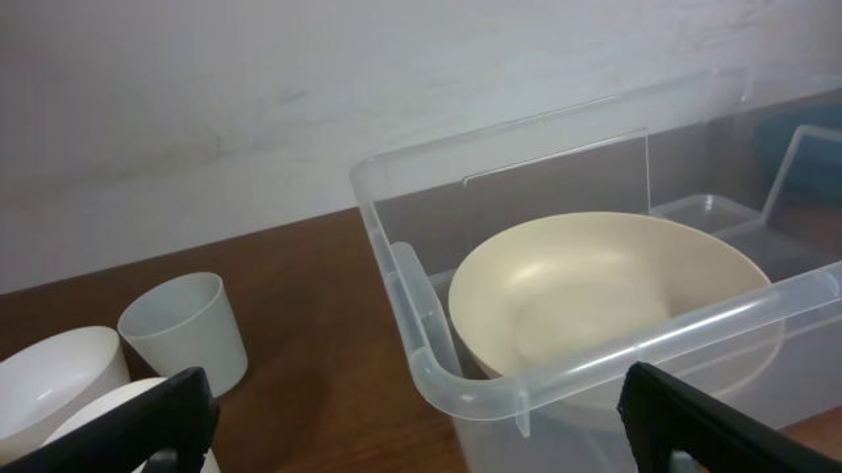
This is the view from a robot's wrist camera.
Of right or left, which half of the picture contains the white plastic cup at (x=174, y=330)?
left
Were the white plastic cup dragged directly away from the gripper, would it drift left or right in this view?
left
